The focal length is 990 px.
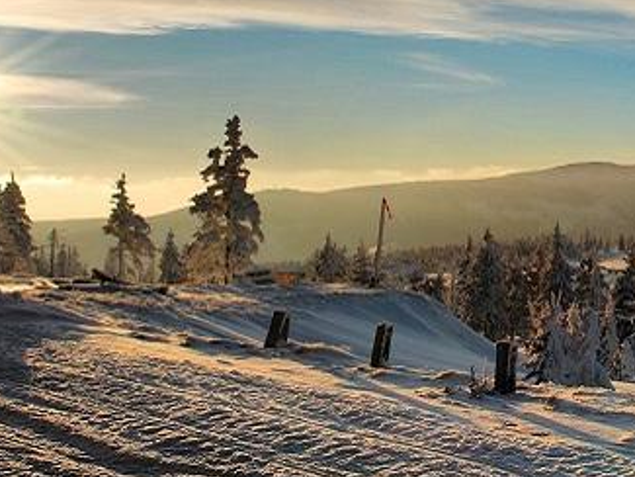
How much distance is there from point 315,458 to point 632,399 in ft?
22.7

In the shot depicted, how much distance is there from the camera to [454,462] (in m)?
10.5

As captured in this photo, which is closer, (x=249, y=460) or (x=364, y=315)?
(x=249, y=460)

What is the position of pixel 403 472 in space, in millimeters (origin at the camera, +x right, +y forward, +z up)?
(872, 10098, -2371)

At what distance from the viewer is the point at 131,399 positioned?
13214 mm

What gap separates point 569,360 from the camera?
66.7 feet

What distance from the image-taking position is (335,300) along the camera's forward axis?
39.0m

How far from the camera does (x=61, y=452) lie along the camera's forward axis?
415 inches

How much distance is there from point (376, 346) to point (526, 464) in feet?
27.5

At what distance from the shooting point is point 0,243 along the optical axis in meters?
68.2

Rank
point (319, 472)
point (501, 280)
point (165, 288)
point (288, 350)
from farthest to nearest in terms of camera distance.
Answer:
point (501, 280)
point (165, 288)
point (288, 350)
point (319, 472)

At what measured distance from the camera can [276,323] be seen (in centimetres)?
2126

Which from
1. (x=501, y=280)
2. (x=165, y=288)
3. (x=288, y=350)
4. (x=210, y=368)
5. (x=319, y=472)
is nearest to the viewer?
(x=319, y=472)

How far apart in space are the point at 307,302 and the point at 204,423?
2494cm

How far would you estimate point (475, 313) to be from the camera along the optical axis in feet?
260

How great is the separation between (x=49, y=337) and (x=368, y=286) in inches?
1094

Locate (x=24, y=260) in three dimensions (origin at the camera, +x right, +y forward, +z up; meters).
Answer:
(-20.44, 69.01, -1.57)

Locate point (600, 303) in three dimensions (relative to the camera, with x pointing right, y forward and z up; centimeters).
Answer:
(2190, 7719, -507)

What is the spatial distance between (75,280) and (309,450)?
26.3m

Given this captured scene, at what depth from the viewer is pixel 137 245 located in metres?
67.6

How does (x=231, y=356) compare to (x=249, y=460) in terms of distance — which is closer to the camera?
(x=249, y=460)

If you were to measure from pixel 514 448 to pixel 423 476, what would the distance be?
1578 millimetres

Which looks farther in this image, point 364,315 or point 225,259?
point 225,259
